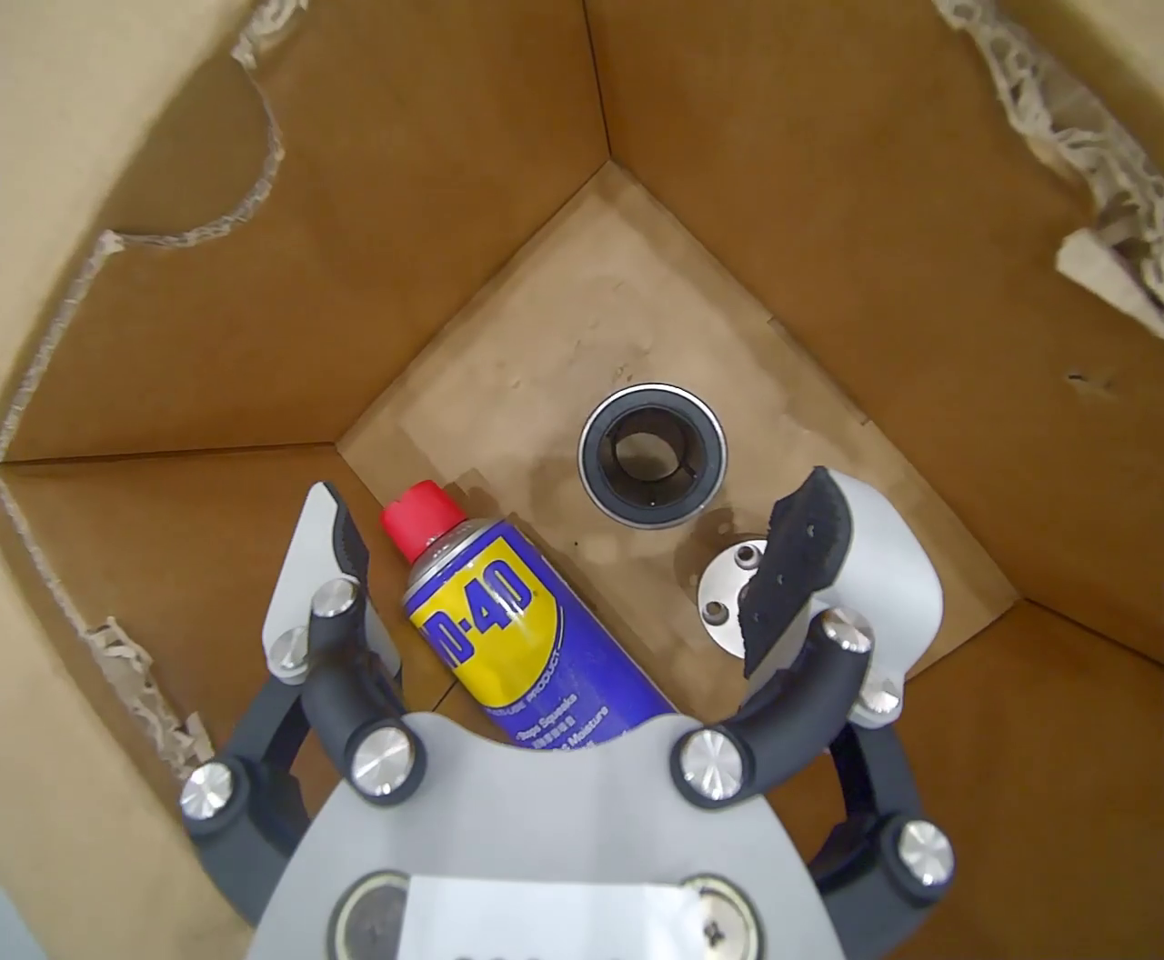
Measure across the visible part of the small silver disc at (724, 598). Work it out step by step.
Physical size ≈ 4.7 cm
Edge pixels: (716, 644), (735, 544)
Size in pixels = √((735 − 716)² + (644 − 544)²) = 102 px
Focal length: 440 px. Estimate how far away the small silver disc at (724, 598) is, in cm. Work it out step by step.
Distance = focal length × physical size ÷ size in pixels = 440 × 4.7 ÷ 102 = 20.3 cm
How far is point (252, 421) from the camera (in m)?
0.18
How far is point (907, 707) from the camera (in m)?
0.19
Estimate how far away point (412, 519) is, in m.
0.20
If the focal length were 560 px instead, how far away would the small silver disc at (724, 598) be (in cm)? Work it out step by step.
Distance = focal length × physical size ÷ size in pixels = 560 × 4.7 ÷ 102 = 25.8 cm
